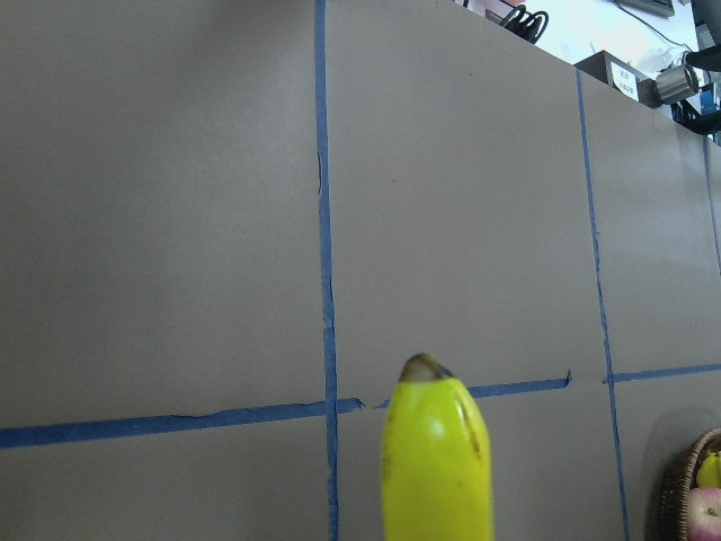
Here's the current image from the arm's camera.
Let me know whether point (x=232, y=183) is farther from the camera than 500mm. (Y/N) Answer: N
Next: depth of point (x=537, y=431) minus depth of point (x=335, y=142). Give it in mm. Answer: 99mm
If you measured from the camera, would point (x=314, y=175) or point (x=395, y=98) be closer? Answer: point (x=314, y=175)
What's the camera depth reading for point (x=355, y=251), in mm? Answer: 417mm
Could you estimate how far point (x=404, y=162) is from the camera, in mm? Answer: 465mm
